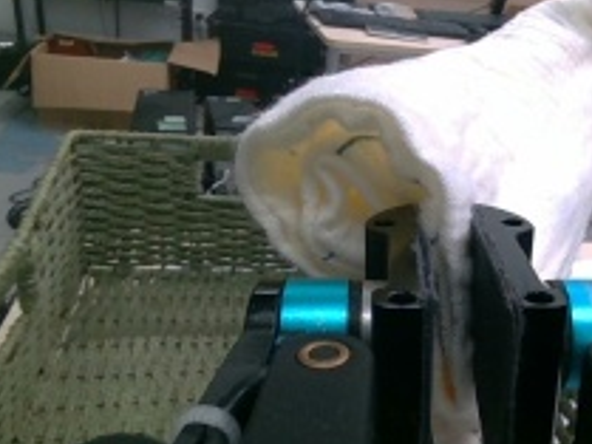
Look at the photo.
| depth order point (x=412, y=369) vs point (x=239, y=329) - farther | Point (x=239, y=329). |
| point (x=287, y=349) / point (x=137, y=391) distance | 34.2 centimeters. |
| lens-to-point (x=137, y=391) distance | 38.9 centimeters. |
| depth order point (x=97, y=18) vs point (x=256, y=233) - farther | Point (x=97, y=18). |
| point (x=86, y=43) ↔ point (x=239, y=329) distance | 261.5 centimeters. |
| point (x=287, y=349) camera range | 7.2 centimeters. |
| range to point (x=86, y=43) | 277.6 centimeters. |
